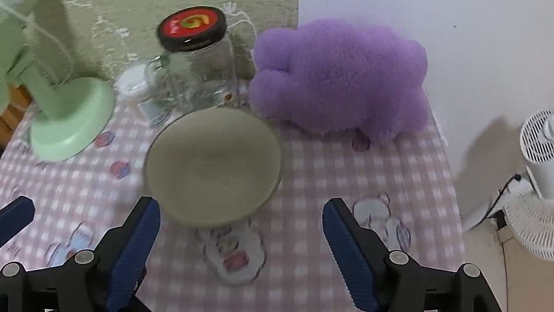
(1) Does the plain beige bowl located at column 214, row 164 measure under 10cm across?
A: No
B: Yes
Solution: A
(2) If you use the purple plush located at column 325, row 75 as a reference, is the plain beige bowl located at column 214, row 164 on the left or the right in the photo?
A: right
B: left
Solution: B
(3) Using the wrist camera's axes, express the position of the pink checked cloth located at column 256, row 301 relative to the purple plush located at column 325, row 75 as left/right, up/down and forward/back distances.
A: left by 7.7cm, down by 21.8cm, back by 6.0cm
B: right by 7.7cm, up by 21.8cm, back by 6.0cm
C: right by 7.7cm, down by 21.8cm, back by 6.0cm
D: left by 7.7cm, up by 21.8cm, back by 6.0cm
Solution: A
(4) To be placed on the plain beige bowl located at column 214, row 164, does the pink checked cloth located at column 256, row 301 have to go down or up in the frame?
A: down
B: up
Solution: B
